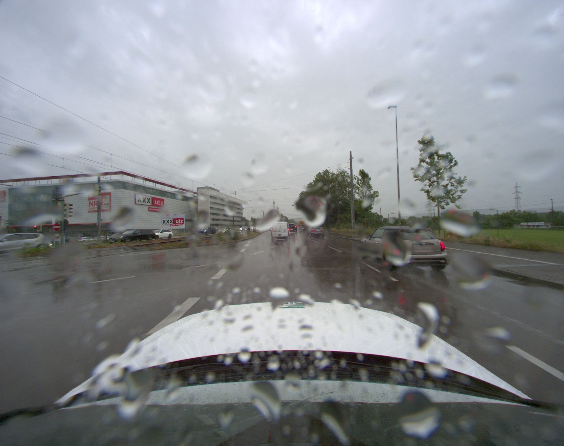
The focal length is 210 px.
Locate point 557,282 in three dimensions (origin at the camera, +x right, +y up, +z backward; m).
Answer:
(6.17, -1.35, -4.79)

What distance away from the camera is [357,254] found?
10.2 metres

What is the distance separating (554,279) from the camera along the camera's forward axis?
195 inches

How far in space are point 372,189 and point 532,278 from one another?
23960 millimetres

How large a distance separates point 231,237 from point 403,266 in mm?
15786

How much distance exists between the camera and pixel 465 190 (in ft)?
51.0

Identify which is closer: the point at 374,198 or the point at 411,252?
the point at 411,252

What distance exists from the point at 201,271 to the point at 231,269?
9747 mm

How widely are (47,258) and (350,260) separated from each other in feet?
60.8

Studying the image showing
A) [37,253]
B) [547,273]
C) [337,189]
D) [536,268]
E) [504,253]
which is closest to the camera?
[547,273]

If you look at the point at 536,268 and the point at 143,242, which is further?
the point at 143,242

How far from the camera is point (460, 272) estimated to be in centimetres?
592

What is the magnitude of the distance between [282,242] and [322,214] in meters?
31.8

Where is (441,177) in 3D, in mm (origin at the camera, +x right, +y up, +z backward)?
(12068, 3382, -16413)

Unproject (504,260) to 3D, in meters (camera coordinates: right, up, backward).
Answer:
(7.57, -1.31, -7.30)

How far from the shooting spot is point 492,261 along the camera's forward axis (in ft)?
23.7

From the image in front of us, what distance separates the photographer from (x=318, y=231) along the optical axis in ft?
77.7

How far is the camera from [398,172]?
776 inches

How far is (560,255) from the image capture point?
745cm

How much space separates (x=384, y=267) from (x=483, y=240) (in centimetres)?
859

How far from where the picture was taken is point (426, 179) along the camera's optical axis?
1728cm

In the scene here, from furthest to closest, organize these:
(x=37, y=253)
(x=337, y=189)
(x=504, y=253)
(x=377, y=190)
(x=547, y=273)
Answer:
1. (x=337, y=189)
2. (x=377, y=190)
3. (x=37, y=253)
4. (x=504, y=253)
5. (x=547, y=273)

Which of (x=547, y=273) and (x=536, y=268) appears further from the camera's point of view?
(x=536, y=268)
